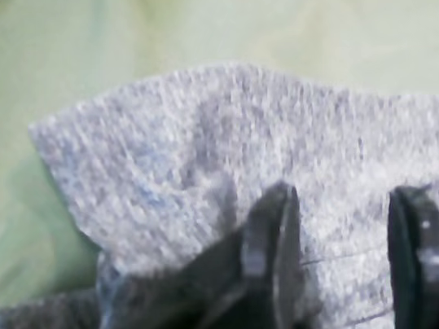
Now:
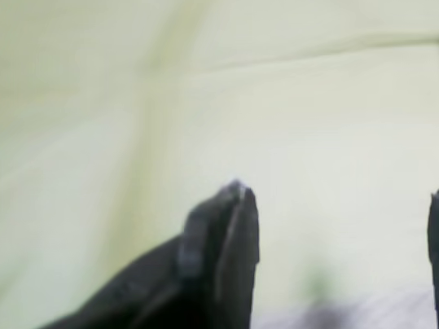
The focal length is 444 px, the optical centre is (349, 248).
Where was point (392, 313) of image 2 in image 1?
[424, 137]
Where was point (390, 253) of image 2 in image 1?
[428, 81]
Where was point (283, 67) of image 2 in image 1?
out of view
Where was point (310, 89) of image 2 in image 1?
out of view
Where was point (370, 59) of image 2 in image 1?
out of view
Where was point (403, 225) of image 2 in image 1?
out of view
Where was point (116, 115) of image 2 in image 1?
out of view
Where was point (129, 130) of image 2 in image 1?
out of view
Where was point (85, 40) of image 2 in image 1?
out of view
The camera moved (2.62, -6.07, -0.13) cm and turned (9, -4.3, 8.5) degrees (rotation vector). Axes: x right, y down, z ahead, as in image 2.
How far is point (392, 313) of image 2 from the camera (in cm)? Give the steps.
In image 1: (424, 137)
Lens distortion: small
Without the rotation = (424, 137) rotated by (-9, 4.3, -8.5) degrees = (444, 196)
Disparity in y = 196 - 313 = -117 px
Pixels from centre = 196 - 248 = -52 px
Depth = (focal length × move down - pixels from centre × move ahead) / disparity = (444 × (-6.07) - (-52) × (-0.13)) / (-117) = (-2695.08 - 6.76) / (-117) = -2701.84 / (-117) = 23.1 cm
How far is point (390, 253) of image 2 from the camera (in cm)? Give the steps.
In image 1: (428, 81)
Lens distortion: small
Without the rotation = (428, 81) rotated by (-9, 4.3, -8.5) degrees = (438, 143)
Disparity in y = 143 - 253 = -110 px
Pixels from centre = 143 - 248 = -105 px
Depth = (focal length × move down - pixels from centre × move ahead) / disparity = (444 × (-6.07) - (-105) × (-0.13)) / (-110) = (-2695.08 - 13.65) / (-110) = -2708.73 / (-110) = 24.6 cm
